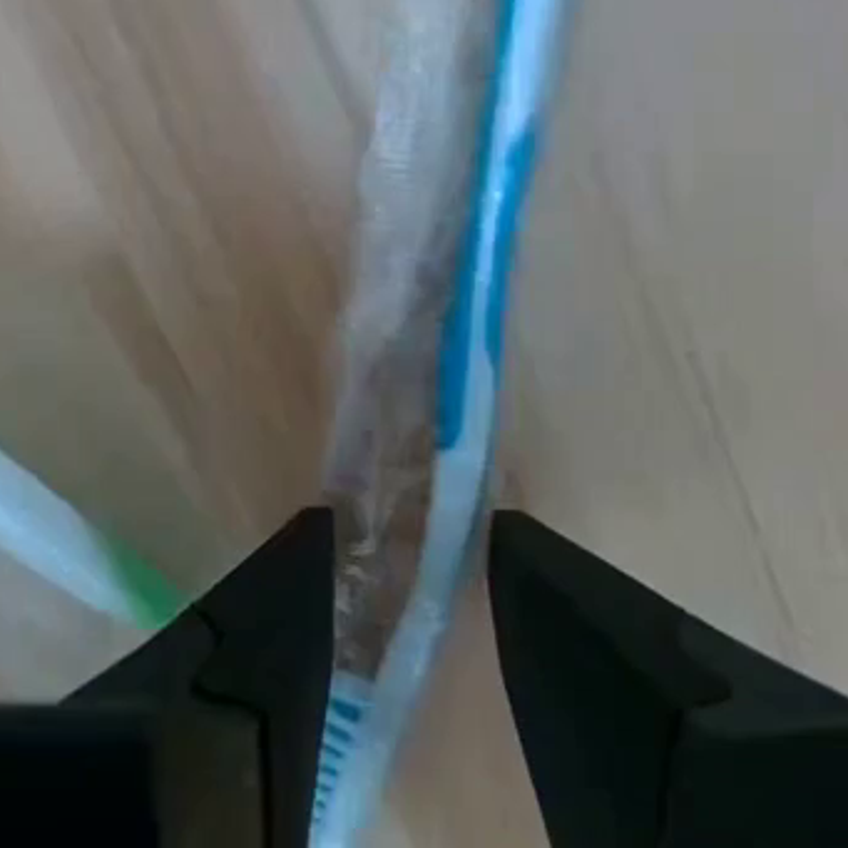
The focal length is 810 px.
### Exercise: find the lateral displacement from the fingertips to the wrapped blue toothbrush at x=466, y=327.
Best guess: 0.7cm to the right.

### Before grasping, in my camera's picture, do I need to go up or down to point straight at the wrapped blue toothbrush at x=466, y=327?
Camera frame says up.

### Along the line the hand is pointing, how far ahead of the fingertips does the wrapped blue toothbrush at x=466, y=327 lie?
About 1.2cm, forward only.

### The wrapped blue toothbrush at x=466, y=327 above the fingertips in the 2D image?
Yes.

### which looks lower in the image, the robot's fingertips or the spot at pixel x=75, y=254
The robot's fingertips are lower in the image.

